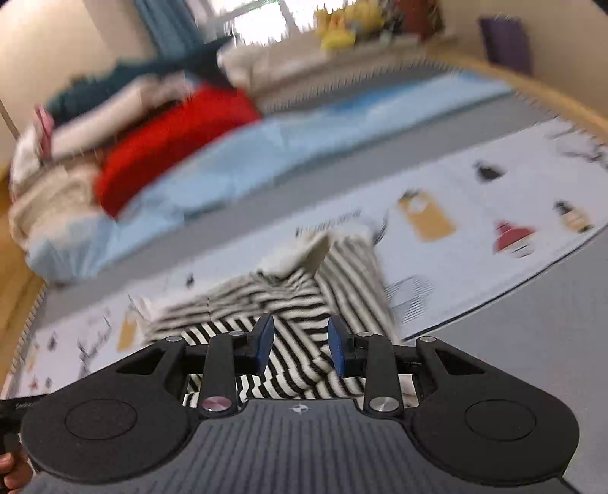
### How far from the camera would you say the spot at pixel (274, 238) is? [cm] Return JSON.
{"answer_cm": 52.4}

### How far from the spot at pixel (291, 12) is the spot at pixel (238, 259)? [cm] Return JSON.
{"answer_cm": 187.7}

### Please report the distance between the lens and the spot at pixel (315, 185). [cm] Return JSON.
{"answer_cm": 58.9}

